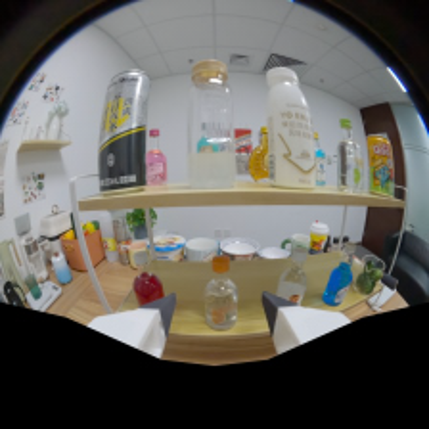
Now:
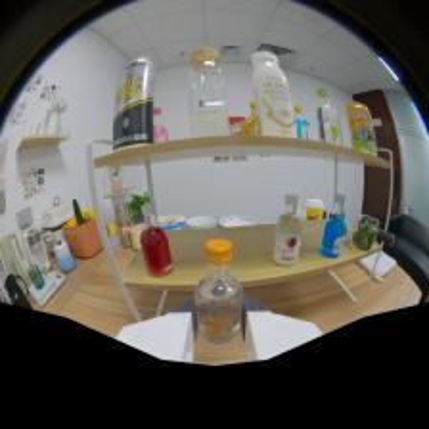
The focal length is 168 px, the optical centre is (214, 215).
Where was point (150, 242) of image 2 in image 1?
[143, 290]
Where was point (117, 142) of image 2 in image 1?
[102, 184]
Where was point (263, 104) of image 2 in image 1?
[279, 140]
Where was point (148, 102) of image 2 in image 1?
[138, 132]
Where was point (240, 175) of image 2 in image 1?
hidden
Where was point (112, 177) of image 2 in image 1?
hidden
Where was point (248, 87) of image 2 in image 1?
[256, 99]
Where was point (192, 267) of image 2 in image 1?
[188, 312]
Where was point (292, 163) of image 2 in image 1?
hidden
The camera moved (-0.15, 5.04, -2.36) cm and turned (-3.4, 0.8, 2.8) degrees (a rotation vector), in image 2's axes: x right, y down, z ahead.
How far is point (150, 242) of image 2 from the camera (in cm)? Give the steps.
Match in image 1: (143, 290)
Lens distortion: too large to triangulate
Depth ≈ 20.0 cm
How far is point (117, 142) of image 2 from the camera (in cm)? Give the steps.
Match in image 1: (102, 184)
Lens distortion: too large to triangulate
Depth ≈ 15.7 cm
